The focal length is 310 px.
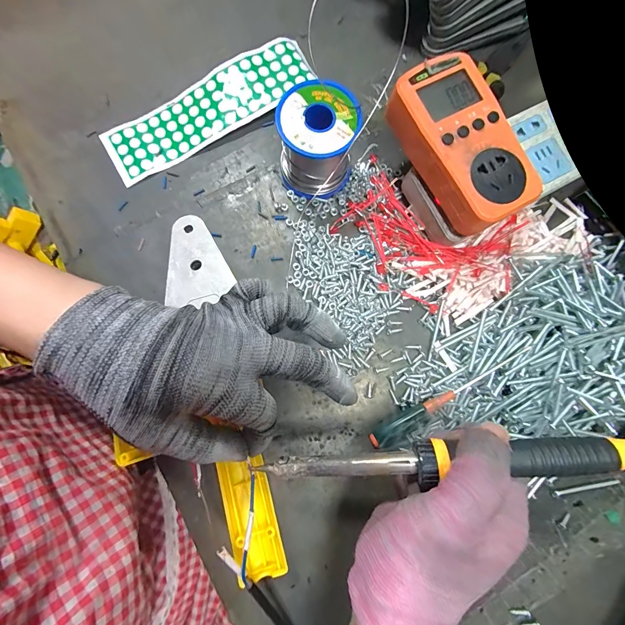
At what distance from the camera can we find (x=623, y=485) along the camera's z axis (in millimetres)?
259

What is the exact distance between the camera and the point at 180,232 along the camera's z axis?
0.885 feet

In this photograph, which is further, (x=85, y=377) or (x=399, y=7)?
(x=399, y=7)

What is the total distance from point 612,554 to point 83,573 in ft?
1.272

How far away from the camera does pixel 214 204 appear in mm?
289

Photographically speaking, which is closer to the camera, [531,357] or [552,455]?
[552,455]

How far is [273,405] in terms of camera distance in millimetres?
179

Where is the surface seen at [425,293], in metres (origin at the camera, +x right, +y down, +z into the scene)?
(0.102, -0.017, 0.276)

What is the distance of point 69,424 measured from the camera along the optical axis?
0.237 m

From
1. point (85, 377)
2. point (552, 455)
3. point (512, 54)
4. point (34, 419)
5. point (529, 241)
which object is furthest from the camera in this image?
point (512, 54)

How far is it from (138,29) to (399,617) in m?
0.534

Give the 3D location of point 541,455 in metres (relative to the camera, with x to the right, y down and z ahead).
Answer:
(0.126, 0.079, 0.170)

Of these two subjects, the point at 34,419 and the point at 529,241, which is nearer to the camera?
the point at 34,419

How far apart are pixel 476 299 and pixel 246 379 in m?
0.216

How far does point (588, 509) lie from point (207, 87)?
51.0 cm

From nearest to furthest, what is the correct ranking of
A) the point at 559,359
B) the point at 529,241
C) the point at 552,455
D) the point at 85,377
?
the point at 85,377, the point at 552,455, the point at 559,359, the point at 529,241

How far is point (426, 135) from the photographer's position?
22.5 cm

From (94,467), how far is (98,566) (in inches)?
2.53

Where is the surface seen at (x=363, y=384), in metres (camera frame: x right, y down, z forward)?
(0.044, 0.062, 0.267)

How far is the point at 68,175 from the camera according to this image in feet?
0.962

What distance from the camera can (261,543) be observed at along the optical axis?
224 millimetres

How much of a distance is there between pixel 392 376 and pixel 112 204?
11.78 inches

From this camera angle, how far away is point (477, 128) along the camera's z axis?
0.747ft
